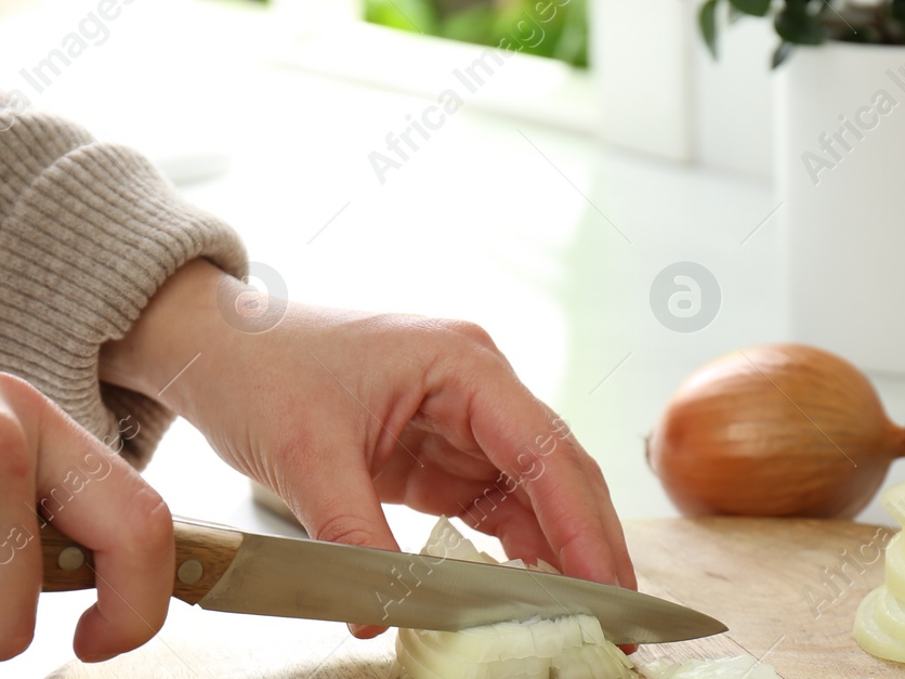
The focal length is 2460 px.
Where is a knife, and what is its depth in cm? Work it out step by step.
Location: (375, 587)
Endpoints: (42, 551), (723, 629)
Apparent size = √((723 − 42)² + (629 − 551)²) = 685 px
True size ≈ 16.8 cm
Distance from the camera = focal length × true size / apparent size = 2460 × 16.8 / 685 = 60.3 cm
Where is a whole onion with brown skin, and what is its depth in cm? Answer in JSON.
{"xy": [778, 436], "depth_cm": 69.7}
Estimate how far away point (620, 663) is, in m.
0.622
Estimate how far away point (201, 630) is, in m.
0.654
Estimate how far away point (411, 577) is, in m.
0.603
